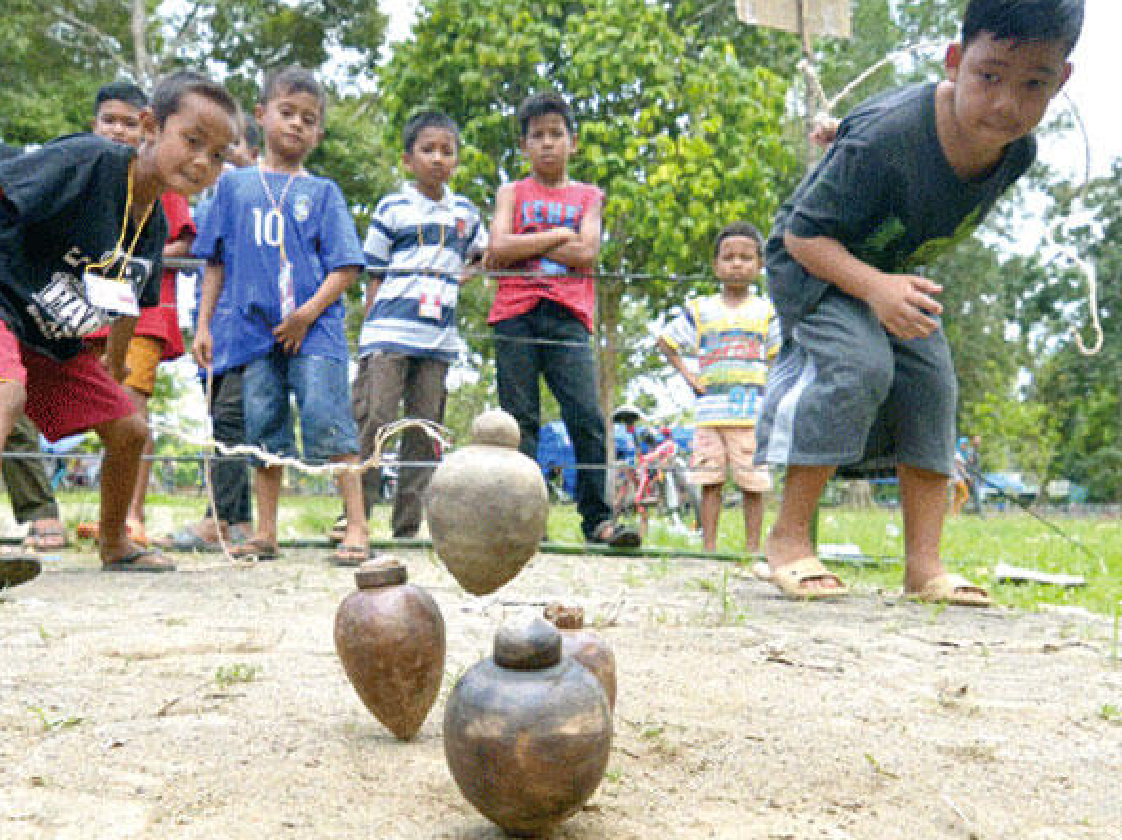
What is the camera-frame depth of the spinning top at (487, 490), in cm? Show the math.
Edge pixels: (487, 410), (487, 595)
Real span across the line of sight ≈ 24.4 cm
Span in pixels = 595 - 410 = 185 px
Focal length ≈ 1000 px
Distance = focal length · real span / span in pixels = 1000 · 24.4 / 185 = 131.9 cm
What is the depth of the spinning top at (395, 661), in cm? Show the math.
Edge pixels: (395, 558), (395, 738)
Real span across the line of sight ≈ 28.8 cm
Span in pixels = 738 - 558 = 180 px
Distance = focal length · real span / span in pixels = 1000 · 28.8 / 180 = 160.0 cm
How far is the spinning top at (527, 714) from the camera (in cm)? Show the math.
Edge pixels: (527, 620), (527, 838)
Real span across the line of sight ≈ 26.6 cm
Span in pixels = 838 - 620 = 218 px
Distance = focal length · real span / span in pixels = 1000 · 26.6 / 218 = 122.0 cm
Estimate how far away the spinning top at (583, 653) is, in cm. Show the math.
Edge pixels: (546, 604), (616, 701)
Real span across the line of sight ≈ 18.4 cm
Span in pixels = √((616 - 546)² + (701 - 604)²) = 120 px
Distance = focal length · real span / span in pixels = 1000 · 18.4 / 120 = 153.3 cm
